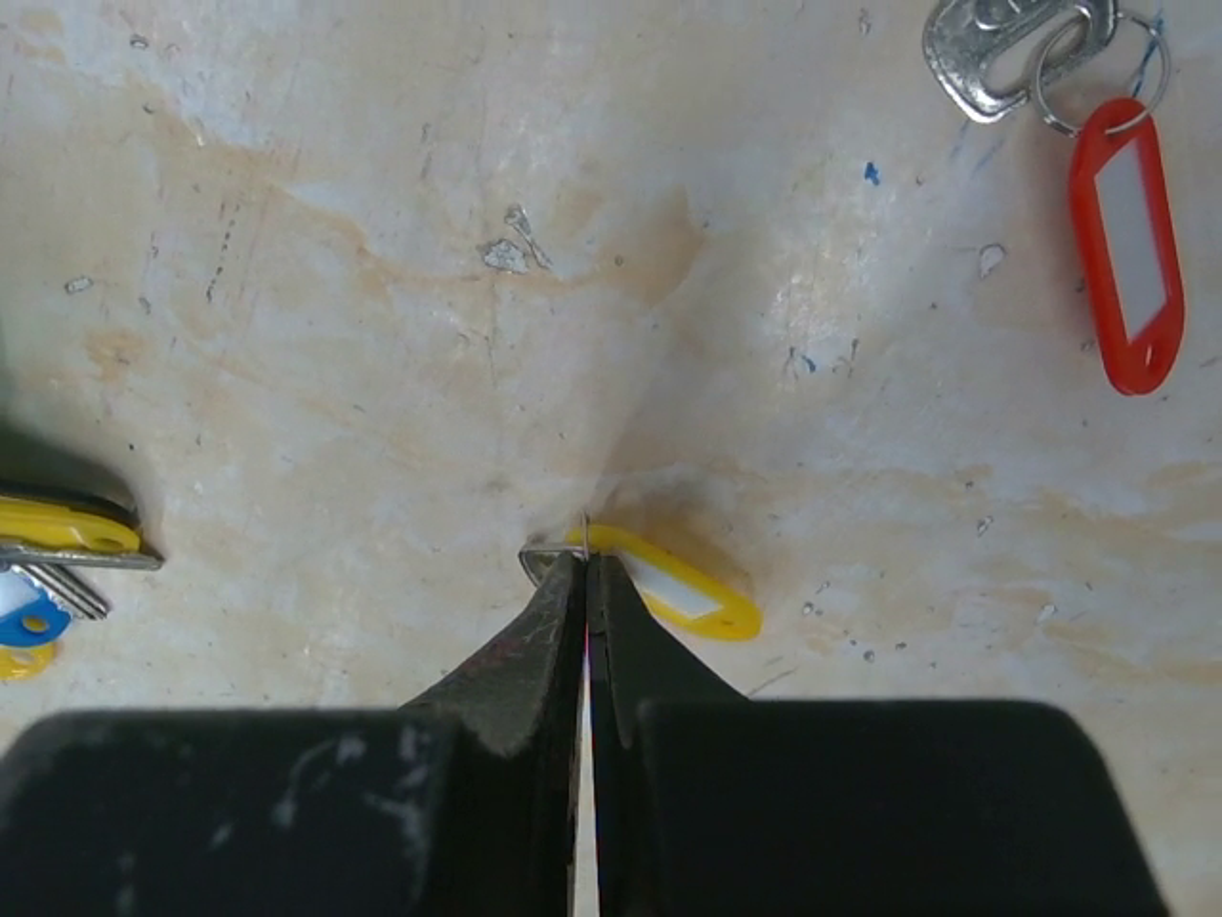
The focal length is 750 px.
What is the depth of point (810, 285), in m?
0.132
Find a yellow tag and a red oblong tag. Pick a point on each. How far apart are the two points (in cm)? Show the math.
Yellow tag: pixel (684, 597), depth ≈ 16.6 cm
Red oblong tag: pixel (1117, 182), depth ≈ 11.2 cm
Gap in the image plane ≈ 9.4 cm
Depth gap = 16.6 - 11.2 = 5.4 cm
Straight-line distance = √(gap in the image plane² + depth gap²) = √(9.4² + 5.4²) = 10.8 cm
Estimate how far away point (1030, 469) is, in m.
0.147
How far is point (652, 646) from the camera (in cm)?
9.4
